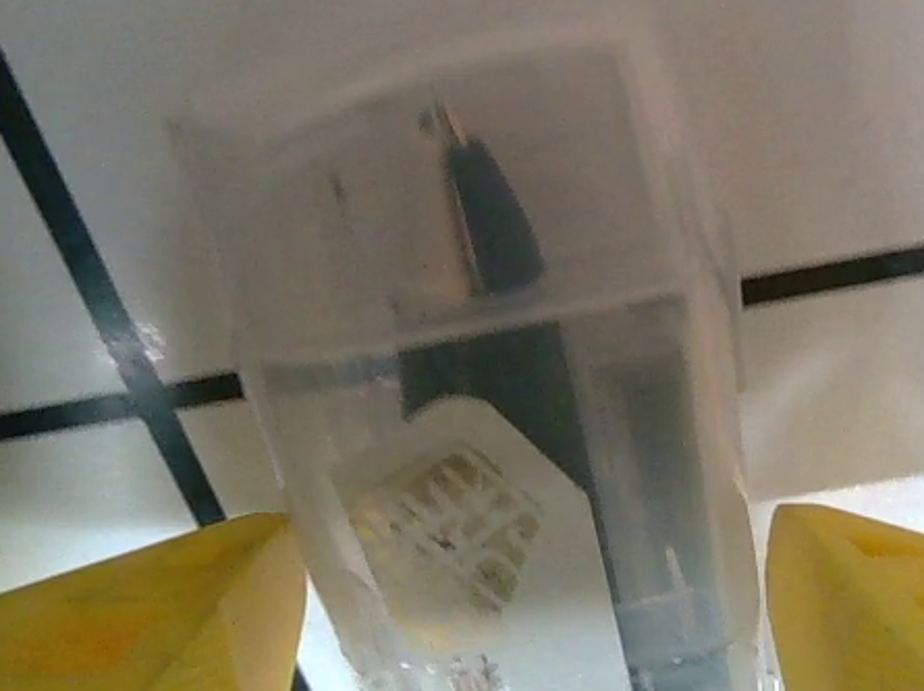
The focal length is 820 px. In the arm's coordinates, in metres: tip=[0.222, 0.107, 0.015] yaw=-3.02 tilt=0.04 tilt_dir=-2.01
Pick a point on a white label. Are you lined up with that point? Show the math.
White label: pixel (511, 586)
Going straight down, the gripper lands at: (532, 554)
Gap right in the image ≈ -0.003 m
Gap up in the image ≈ 0.003 m
Image right, in the arm's axes = (cos(yaw), sin(yaw)) = (cos(-3.02), sin(-3.02)) = (-0.993, -0.121)
Image up, in the arm's axes = (-sin(yaw), cos(yaw)) = (0.121, -0.993)
Move = gap right × image right + gap up × image up = -0.003 × (-0.993, -0.121) + 0.003 × (0.121, -0.993) = (0.003, -0.003) m
Target = tip + move = (0.222, 0.107) + (0.003, -0.003) = (0.225, 0.104) m
Length of the move = √(0.003² + (-0.003)²) = 0.004 m
Lined up (within 0.02 m)? 0.004 < 0.02, so yes
